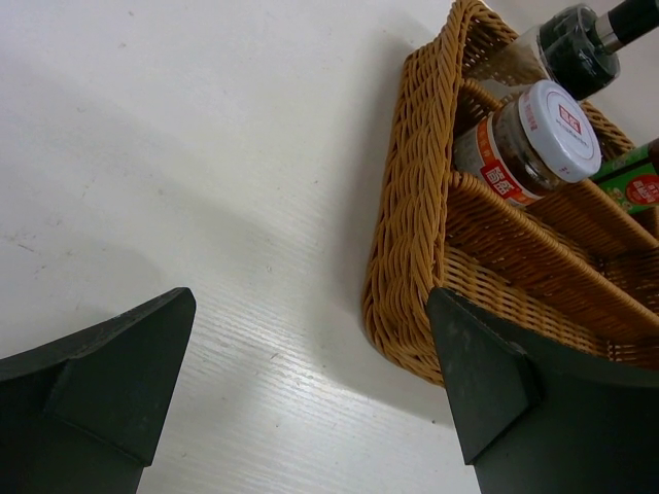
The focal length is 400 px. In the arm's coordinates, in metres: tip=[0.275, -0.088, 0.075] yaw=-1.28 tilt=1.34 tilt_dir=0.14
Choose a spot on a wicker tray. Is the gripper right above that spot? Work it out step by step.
Wicker tray: at (566, 268)
Where the gripper would land: (243, 330)
Offset right in the picture ≈ 0.203 m
Offset up in the picture ≈ 0.054 m
Picture right, in the arm's axes = (cos(yaw), sin(yaw)) = (cos(-1.28), sin(-1.28)) = (0.287, -0.958)
Picture up, in the arm's axes = (-sin(yaw), cos(yaw)) = (0.958, 0.287)
Move = offset right · picture right + offset up · picture up = 0.203 · (0.287, -0.958) + 0.054 · (0.958, 0.287) = (0.110, -0.179) m
Target = tip + move = (0.275, -0.088) + (0.110, -0.179) = (0.385, -0.267) m
Distance to move = √(0.110² + (-0.179)²) = 0.210 m
Lined up (within 0.02 m)? 0.210 ≥ 0.02, so no
